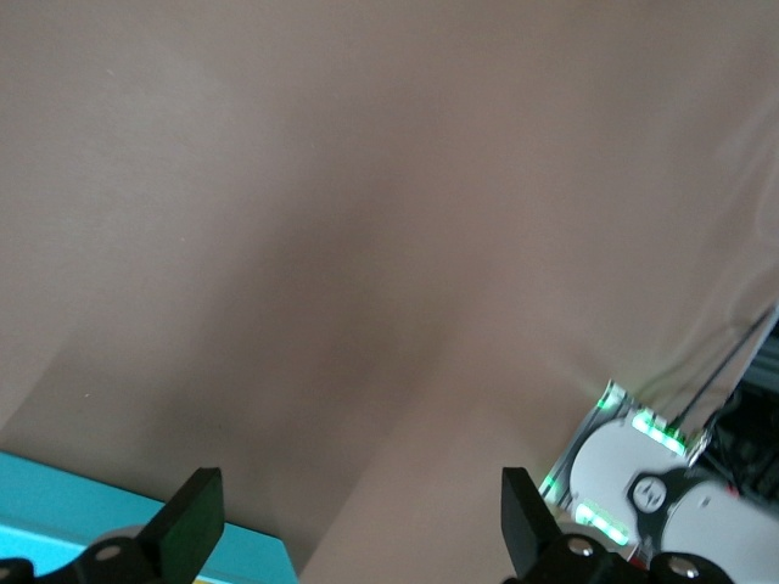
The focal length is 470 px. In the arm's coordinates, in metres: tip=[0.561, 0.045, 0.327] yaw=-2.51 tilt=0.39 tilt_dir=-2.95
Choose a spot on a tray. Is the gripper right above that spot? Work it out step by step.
Tray: at (73, 505)
Where the gripper would land: (266, 285)
Offset right in the picture ≈ -0.177 m
Offset up in the picture ≈ -0.161 m
Picture right, in the arm's axes = (cos(yaw), sin(yaw)) = (cos(-2.51), sin(-2.51)) = (-0.807, -0.590)
Picture up, in the arm's axes = (-sin(yaw), cos(yaw)) = (0.590, -0.807)
Move = offset right · picture right + offset up · picture up = -0.177 · (-0.807, -0.590) + (-0.161) · (0.590, -0.807) = (0.048, 0.234) m
Target = tip + move = (0.561, 0.045) + (0.048, 0.234) = (0.609, 0.279) m
Length of the move = √(0.048² + 0.234²) = 0.239 m
Lined up (within 0.02 m)? 0.239 ≥ 0.02, so no
